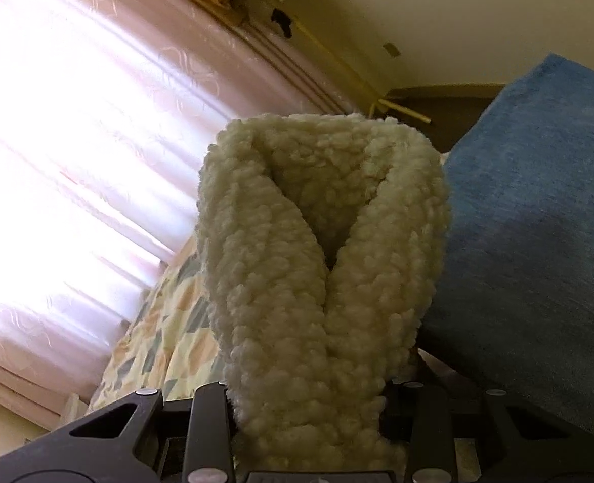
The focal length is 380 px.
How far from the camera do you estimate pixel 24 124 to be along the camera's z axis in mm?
1444

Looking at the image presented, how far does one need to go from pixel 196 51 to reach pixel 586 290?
1924mm

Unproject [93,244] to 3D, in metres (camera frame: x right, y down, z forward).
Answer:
(-1.053, -0.010, 1.751)

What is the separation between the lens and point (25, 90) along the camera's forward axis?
140.0cm

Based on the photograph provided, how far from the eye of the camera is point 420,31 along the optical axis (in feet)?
4.879

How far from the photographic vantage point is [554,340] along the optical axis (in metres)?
0.151

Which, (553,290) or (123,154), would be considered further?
(123,154)

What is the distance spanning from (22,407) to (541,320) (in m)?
2.636

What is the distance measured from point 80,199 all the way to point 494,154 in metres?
1.861

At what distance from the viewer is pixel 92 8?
1.408 metres

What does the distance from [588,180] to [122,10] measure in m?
2.006

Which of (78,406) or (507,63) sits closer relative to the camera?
(507,63)

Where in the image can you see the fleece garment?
[319, 251]

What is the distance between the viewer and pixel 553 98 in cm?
22.5

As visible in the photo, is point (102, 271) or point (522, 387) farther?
point (102, 271)

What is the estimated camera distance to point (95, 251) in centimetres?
176.3

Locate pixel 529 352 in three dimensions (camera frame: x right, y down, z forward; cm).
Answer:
(11.7, 5.4, 15.8)

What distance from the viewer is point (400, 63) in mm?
1827
